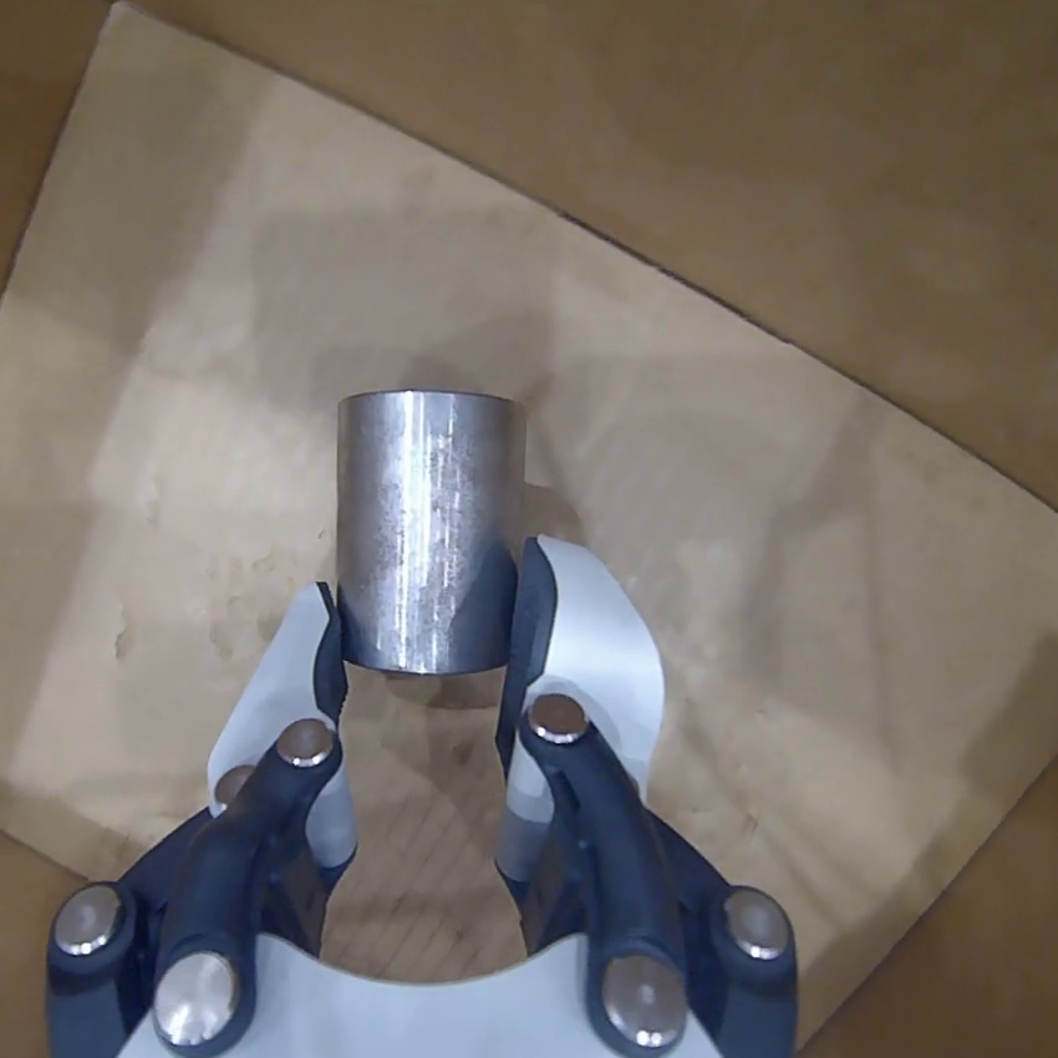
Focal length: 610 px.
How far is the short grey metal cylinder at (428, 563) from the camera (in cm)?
10.6
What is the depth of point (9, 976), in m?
0.15
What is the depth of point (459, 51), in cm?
9.1
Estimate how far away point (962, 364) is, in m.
0.10
